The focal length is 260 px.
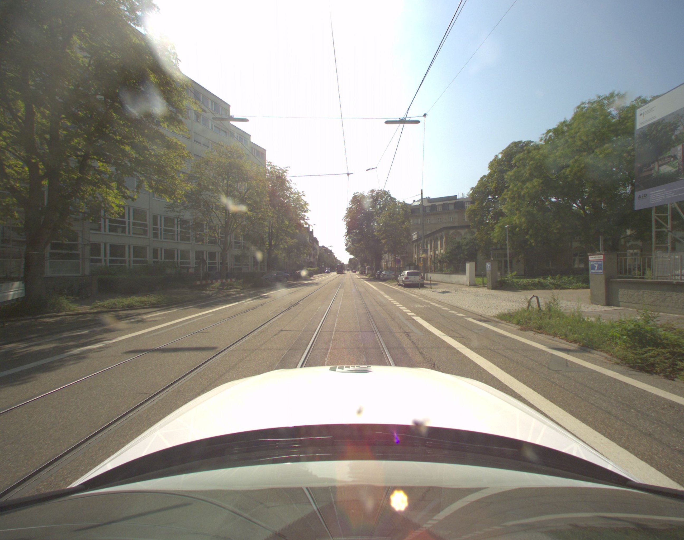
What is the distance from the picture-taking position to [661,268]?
7938 mm

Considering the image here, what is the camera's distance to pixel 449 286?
793 inches

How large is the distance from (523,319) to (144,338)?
389 inches

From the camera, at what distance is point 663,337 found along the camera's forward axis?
4237 mm

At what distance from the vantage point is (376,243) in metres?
45.5

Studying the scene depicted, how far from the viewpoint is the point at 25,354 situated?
16.1 feet

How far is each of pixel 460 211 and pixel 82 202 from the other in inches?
2672

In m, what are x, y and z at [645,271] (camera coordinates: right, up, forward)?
(10.38, -0.12, 8.89)

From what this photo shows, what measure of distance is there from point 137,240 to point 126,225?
1670 millimetres

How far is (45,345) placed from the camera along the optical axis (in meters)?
5.51

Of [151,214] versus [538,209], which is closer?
[538,209]

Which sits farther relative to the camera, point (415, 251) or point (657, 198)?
point (415, 251)

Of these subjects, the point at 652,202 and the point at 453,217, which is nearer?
the point at 652,202

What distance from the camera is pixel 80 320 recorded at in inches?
324

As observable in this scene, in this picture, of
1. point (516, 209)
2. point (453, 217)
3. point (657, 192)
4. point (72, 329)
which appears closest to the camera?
point (72, 329)

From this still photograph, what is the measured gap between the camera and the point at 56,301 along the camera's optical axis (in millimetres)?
9293

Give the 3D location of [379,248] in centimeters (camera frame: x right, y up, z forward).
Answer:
(574, 342, 4477)

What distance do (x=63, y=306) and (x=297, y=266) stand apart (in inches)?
2306

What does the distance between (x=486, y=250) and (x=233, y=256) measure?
39046 millimetres

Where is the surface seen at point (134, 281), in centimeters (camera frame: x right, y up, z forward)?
(-1499, -94, 1807)

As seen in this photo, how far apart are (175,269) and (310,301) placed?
58.0ft

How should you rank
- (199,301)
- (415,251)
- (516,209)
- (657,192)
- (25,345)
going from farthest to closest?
(415,251) > (516,209) > (199,301) > (657,192) > (25,345)

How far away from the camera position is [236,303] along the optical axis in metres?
12.0
